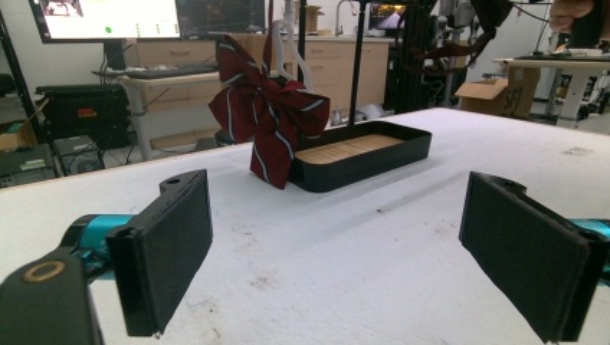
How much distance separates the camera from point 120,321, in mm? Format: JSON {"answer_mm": 161}
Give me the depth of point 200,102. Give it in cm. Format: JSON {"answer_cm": 196.0}
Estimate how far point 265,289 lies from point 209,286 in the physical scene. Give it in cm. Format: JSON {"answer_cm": 3.4}
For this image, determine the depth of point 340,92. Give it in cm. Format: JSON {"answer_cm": 317.0}
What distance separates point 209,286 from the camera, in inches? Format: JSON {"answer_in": 7.3}
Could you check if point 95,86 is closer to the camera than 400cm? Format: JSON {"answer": true}
